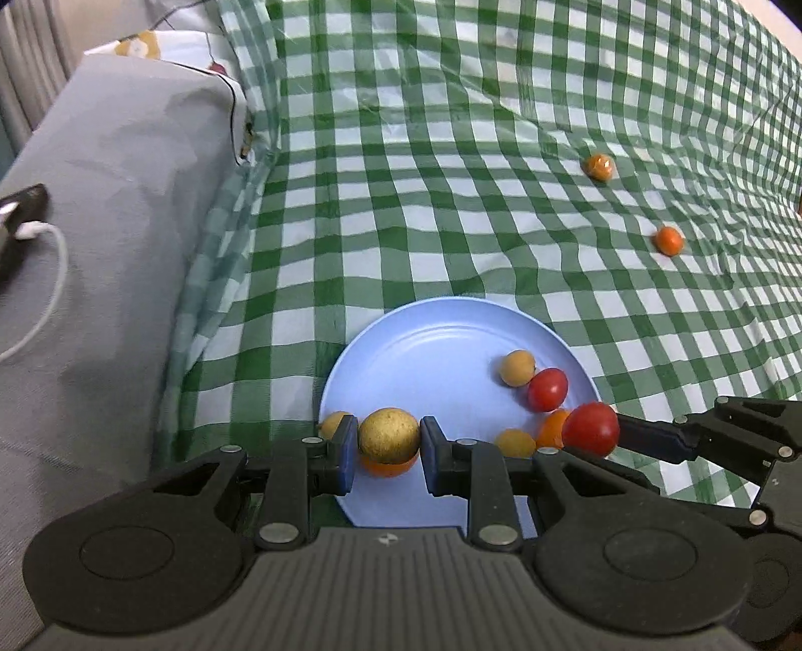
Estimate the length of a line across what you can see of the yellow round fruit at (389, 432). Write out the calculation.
True size ≈ 2.3 cm
Opposite edges: (389, 407), (389, 463)
Size in the image = 463 − 407 = 56 px
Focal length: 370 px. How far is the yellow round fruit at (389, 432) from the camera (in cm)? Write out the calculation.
Depth = focal length × true size / size in the image = 370 × 2.3 / 56 = 15.2 cm
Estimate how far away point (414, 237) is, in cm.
34.3
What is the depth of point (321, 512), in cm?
21.4
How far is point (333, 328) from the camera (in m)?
0.277
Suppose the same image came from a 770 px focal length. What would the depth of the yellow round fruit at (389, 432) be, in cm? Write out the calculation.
Depth = focal length × true size / size in the image = 770 × 2.3 / 56 = 31.6 cm
